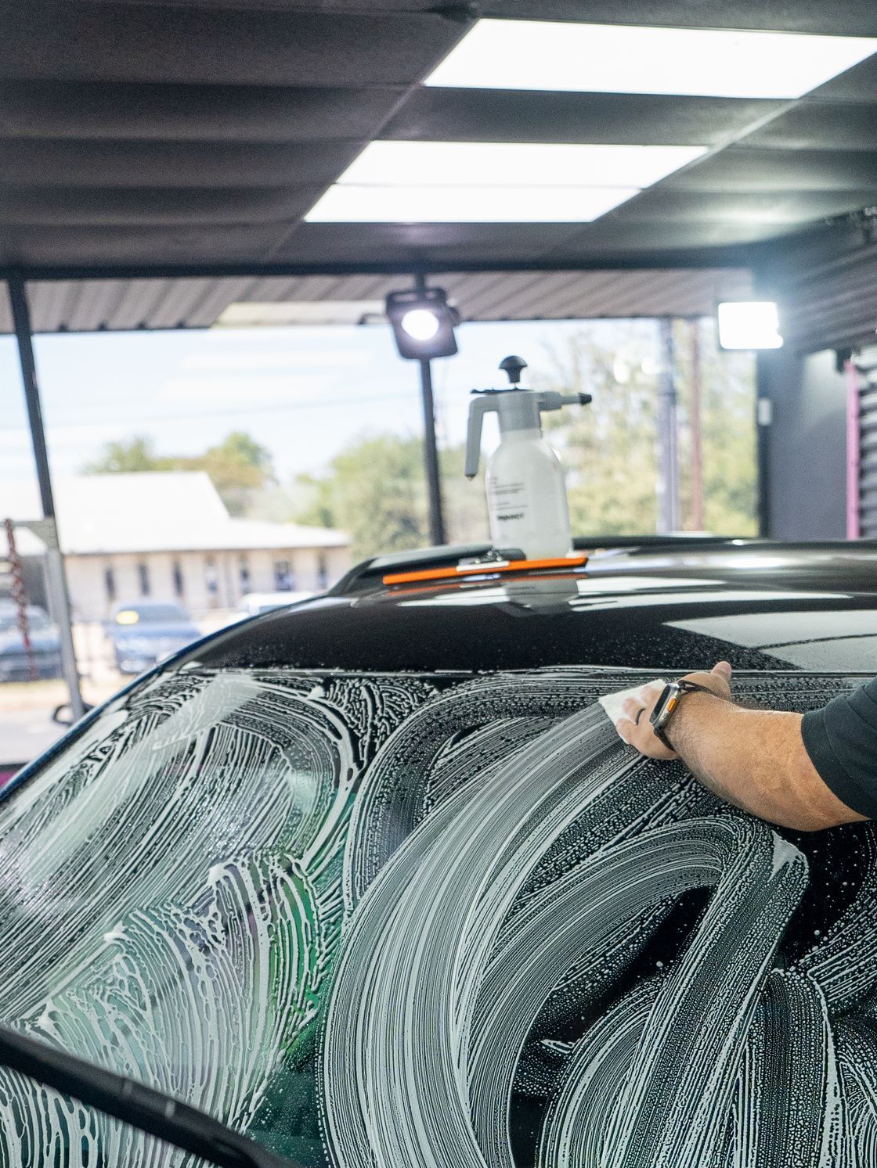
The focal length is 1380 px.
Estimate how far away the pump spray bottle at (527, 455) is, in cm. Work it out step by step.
Edges: (524, 360), (497, 546)
Real size ≈ 22.3 cm
Size in the image = √((524 − 497)² + (546 − 360)²) = 188 px
Distance from the camera = focal length × real size ÷ size in the image = 1380 × 22.3 ÷ 188 = 163.7 cm
